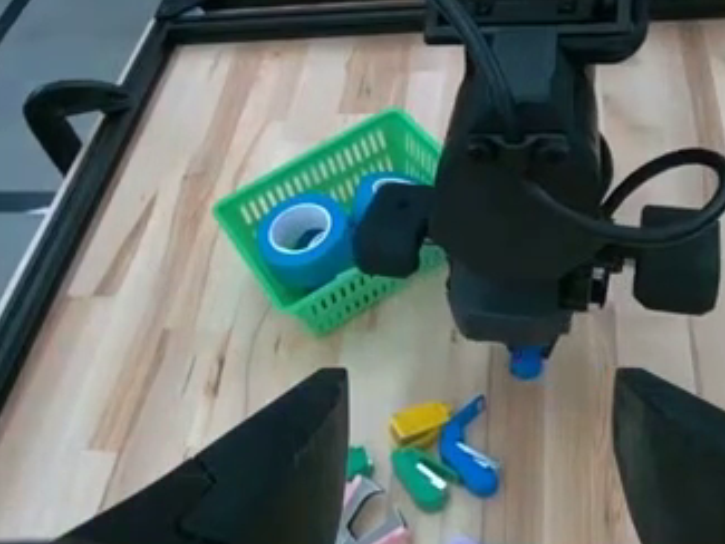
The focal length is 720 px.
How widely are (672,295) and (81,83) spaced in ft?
1.71

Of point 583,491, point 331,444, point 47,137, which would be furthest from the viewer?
point 47,137

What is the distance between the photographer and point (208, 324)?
0.51m

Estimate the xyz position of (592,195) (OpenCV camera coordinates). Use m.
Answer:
(0.080, -0.027, 0.245)

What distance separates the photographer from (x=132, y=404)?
48.3cm

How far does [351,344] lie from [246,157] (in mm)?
211

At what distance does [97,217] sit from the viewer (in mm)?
597

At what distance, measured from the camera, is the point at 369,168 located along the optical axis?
1.751ft

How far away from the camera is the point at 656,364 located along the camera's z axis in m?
0.42

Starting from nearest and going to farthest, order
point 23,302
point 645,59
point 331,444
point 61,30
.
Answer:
point 331,444, point 23,302, point 645,59, point 61,30

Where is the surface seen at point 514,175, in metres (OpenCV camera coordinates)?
(0.052, -0.033, 0.242)

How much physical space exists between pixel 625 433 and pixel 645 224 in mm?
274

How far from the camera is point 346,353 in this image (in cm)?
47.3

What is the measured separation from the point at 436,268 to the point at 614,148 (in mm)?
169

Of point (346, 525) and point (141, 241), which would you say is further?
point (141, 241)

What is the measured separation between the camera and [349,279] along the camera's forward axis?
17.77 inches

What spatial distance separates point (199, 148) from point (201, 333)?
0.19 metres

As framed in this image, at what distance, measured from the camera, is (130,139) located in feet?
2.12

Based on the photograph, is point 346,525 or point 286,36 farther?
point 286,36

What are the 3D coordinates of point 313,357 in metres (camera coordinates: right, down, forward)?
(-0.031, 0.056, 0.477)

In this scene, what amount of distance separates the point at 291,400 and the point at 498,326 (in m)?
0.23

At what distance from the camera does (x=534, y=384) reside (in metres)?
0.43

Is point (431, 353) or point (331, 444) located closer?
point (331, 444)
